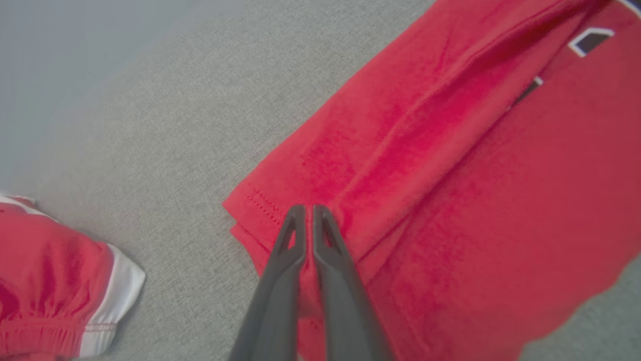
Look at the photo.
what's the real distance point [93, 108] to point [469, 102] Straight line: 33.8 cm.
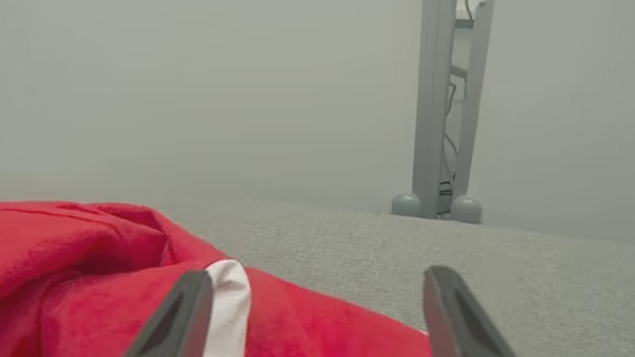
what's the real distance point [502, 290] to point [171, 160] Straight line: 60.5 cm.
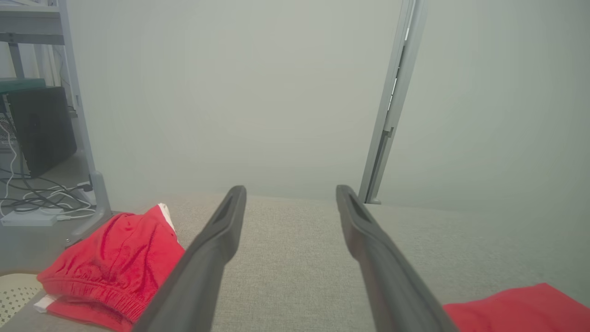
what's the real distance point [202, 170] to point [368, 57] Straight line: 64.7 cm.
